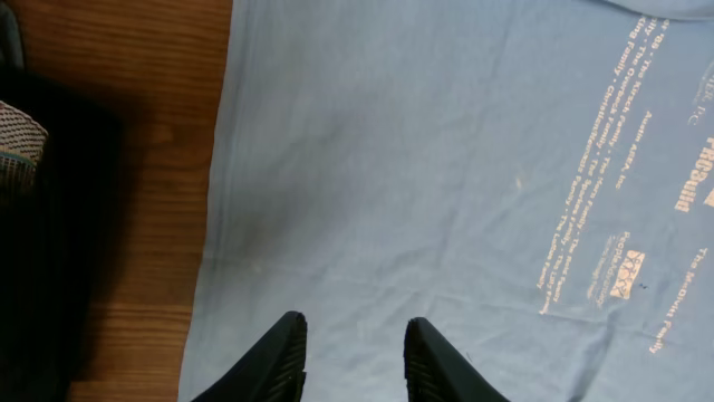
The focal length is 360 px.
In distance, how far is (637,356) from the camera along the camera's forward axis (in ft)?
1.036

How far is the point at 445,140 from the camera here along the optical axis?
240 mm

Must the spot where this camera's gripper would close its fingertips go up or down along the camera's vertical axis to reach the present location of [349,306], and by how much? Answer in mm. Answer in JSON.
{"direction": "down", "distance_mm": 43}

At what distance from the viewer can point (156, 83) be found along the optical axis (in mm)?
210

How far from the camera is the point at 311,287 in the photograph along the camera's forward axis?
25.9 cm

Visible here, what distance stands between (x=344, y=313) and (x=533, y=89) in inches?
7.98

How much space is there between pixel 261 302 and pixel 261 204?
7.2 centimetres

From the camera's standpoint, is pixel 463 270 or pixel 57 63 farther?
pixel 463 270

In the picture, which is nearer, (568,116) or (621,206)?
(568,116)

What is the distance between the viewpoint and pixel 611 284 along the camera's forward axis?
290 mm

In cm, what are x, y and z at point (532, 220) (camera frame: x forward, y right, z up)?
(26.5, 12.8, -1.4)

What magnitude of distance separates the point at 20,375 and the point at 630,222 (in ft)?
1.223

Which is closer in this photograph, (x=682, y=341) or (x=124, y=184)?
(x=124, y=184)

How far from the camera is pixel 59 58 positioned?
20.0cm

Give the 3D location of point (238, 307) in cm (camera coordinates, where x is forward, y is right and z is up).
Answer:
(25.6, -8.5, -7.5)

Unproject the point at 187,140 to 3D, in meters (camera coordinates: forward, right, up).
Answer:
(0.221, -0.104, 0.038)

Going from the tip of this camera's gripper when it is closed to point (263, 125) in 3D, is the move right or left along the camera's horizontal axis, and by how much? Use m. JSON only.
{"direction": "left", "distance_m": 0.057}

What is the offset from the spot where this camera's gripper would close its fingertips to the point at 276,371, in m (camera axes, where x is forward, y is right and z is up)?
(-0.026, -0.015, 0.001)

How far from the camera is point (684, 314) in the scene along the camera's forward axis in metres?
0.308

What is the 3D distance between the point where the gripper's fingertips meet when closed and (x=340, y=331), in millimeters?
188

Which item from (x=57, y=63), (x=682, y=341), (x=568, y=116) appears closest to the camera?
(x=57, y=63)

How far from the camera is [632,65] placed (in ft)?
0.789

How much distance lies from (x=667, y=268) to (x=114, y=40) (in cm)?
42.5

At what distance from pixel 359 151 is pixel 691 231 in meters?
0.274

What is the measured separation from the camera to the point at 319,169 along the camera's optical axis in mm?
236

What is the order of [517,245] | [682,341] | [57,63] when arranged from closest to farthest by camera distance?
[57,63]
[517,245]
[682,341]

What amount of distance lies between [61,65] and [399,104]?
0.195 metres
